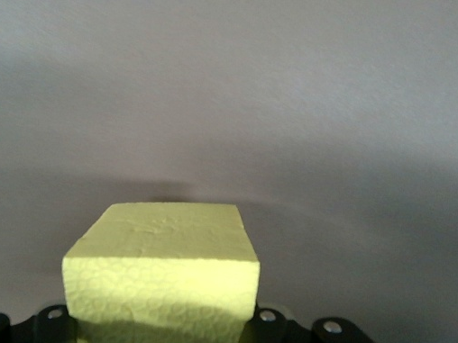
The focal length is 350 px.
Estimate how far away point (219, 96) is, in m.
0.200
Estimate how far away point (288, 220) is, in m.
0.217
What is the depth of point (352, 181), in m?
0.215
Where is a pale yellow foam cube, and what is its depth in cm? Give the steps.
Pixel: (162, 275)
Edges: (65, 287), (256, 289)
Size in the image = √((256 − 65)² + (289 − 287)²) = 191 px
Physical size ≈ 5.9 cm
Distance = focal length × physical size ÷ size in the image = 350 × 5.9 ÷ 191 = 10.8 cm
